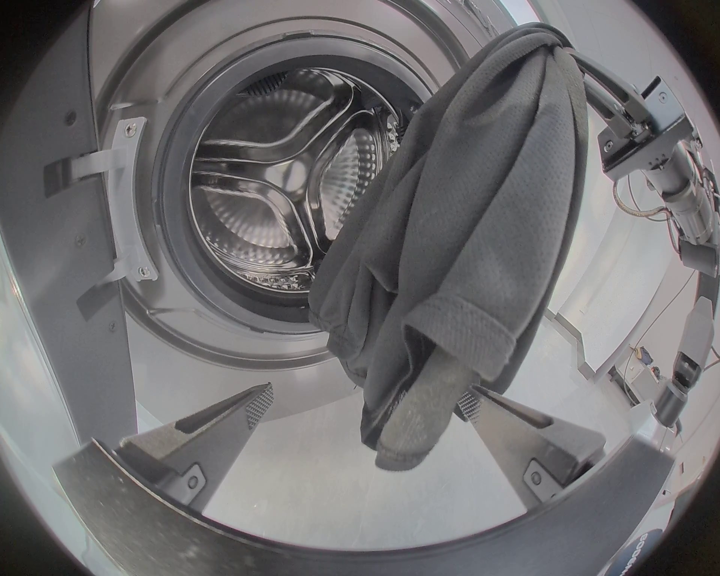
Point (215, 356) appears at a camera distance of 19.8 cm.
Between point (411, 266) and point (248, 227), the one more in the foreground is point (411, 266).
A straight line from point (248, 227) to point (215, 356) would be 31.5 cm long.
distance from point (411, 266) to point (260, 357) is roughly 24.3 cm
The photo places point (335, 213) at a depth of 50.7 cm.
